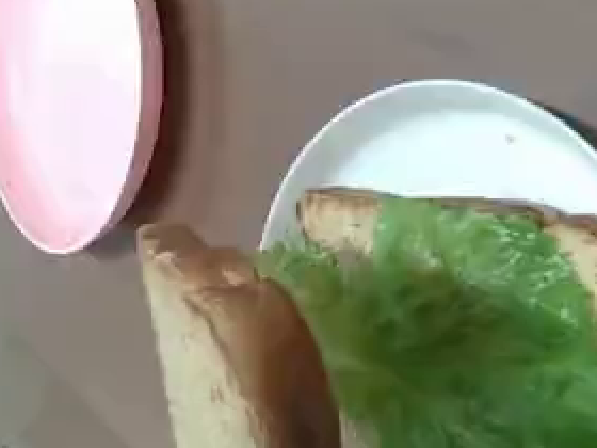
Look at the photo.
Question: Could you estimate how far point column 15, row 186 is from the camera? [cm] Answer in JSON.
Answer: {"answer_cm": 52.1}

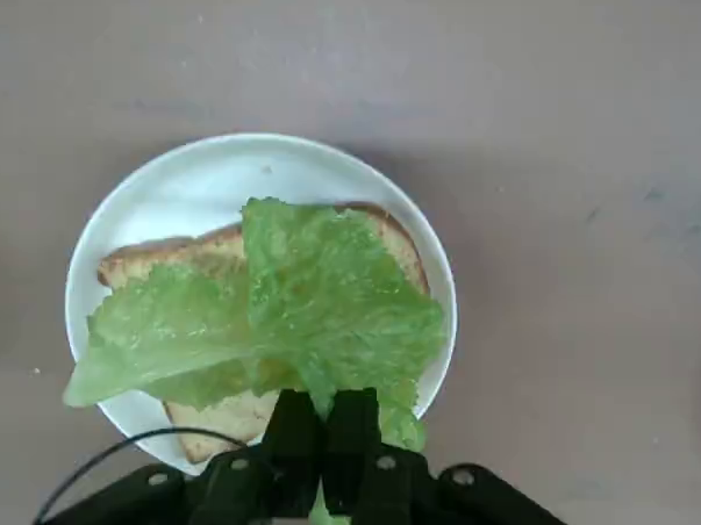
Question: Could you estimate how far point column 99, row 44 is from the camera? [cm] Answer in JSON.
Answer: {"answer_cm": 19.7}

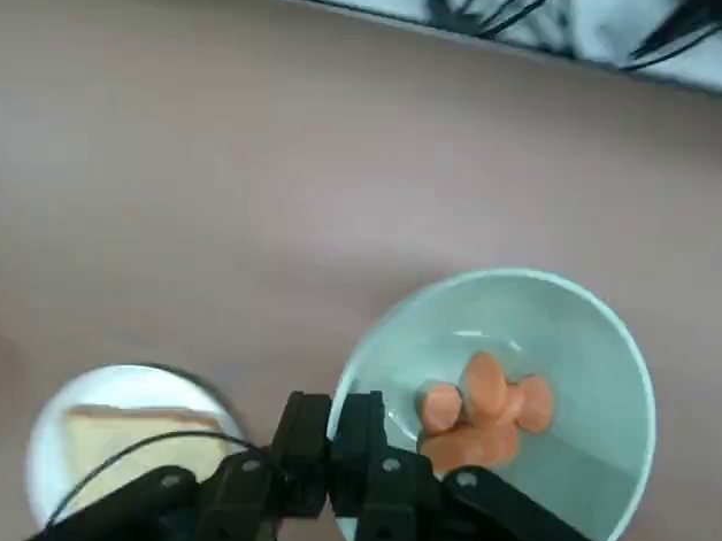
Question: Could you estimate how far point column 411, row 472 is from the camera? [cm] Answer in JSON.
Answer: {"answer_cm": 9.9}

